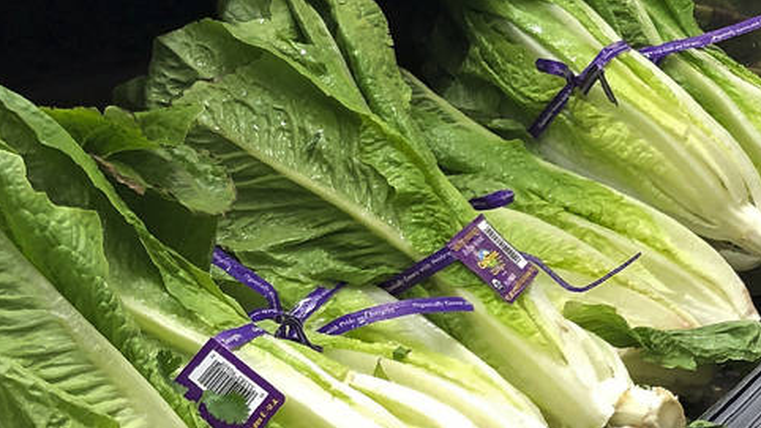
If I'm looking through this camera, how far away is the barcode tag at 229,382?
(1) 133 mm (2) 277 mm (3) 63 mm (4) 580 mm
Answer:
4
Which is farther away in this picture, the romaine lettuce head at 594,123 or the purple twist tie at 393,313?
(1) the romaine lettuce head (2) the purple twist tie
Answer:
1
